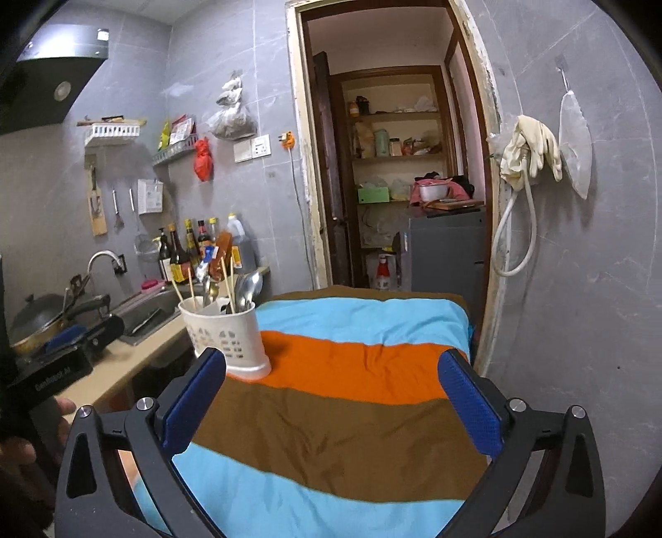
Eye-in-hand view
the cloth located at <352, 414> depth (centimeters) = 31.5
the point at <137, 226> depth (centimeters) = 91.0
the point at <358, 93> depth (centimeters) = 183.1
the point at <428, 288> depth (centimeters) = 128.7
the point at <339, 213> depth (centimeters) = 162.3
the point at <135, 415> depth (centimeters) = 5.4
